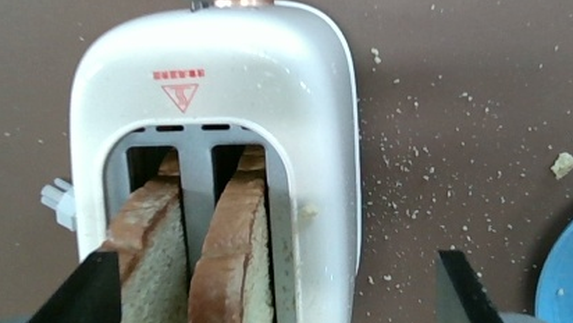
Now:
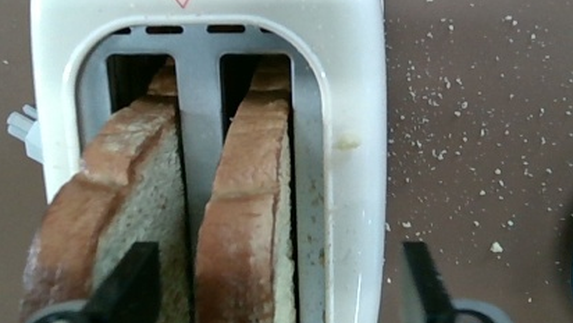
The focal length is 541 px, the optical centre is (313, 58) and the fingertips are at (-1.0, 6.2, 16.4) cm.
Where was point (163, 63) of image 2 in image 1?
[170, 150]
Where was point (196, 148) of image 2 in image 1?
[195, 218]
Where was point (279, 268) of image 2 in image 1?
[255, 311]
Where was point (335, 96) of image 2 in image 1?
[298, 176]
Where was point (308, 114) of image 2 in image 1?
[279, 190]
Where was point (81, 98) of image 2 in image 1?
[107, 180]
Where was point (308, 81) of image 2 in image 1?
[277, 165]
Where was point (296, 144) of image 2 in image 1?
[272, 213]
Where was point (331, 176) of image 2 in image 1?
[298, 238]
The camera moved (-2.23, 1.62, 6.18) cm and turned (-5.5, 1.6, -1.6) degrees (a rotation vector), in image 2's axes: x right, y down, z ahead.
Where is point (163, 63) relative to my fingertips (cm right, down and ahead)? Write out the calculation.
Same point in image 1: (170, 150)
Lens distortion: small
Corrected for the turn = (170, 150) rotated by (5.5, -1.6, 1.6) degrees = (154, 94)
Parallax in y = 94 − 63 = 31 px
Pixels from centre = 94 − 58 = 36 px
Depth = (focal length × move down − pixels from centre × move ahead) ÷ parallax = (541 × 1.62 − 36 × 6.18) ÷ 31 = (876.42 − 222.48) ÷ 31 = 653.94 ÷ 31 = 21.1 cm
Right of the camera = (x − centre x) × depth ÷ focal length = (163 − 313) × 21.1 ÷ 541 = -5.9 cm
Down from the camera = (y − centre y) × depth ÷ focal length = (63 − 58) × 21.1 ÷ 541 = 0.2 cm
Offset = (right, down, depth) − fingertips = (-5.9, 0.2, 21.1) − (-1.0, 6.2, 16.4) = (-4.9, -6.0, 4.7) cm
Between the fingers? no
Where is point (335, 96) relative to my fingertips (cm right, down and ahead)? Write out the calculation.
Same point in image 1: (298, 176)
Lens distortion: small
Corrected for the turn = (298, 176) rotated by (5.5, -1.6, 1.6) degrees = (281, 122)
Parallax in x = 281 − 335 = -54 px
Pixels from centre = 281 − 313 = -32 px
Depth = (focal length × move right − pixels from centre × move ahead) ÷ parallax = (541 × (-2.23) − (-32) × 6.18) ÷ (-54) = (-1206.43 − (-197.76)) ÷ (-54) = -1008.67 ÷ (-54) = 18.7 cm
Right of the camera = (x − centre x) × depth ÷ focal length = (335 − 313) × 18.7 ÷ 541 = 0.8 cm
Down from the camera = (y − centre y) × depth ÷ focal length = (96 − 58) × 18.7 ÷ 541 = 1.3 cm
Offset = (right, down, depth) − fingertips = (0.8, 1.3, 18.7) − (-1.0, 6.2, 16.4) = (1.8, -4.9, 2.3) cm
Between the fingers? no
